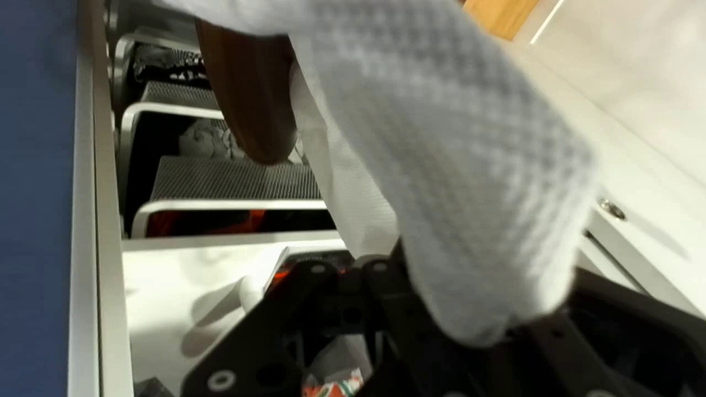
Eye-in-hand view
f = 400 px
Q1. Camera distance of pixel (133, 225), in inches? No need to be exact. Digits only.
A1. 17

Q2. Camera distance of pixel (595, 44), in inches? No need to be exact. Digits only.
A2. 53

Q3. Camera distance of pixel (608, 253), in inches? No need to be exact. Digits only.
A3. 25

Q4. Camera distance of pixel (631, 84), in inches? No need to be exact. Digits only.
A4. 49

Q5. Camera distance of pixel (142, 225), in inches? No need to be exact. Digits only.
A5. 17

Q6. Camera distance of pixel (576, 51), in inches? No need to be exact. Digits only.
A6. 55

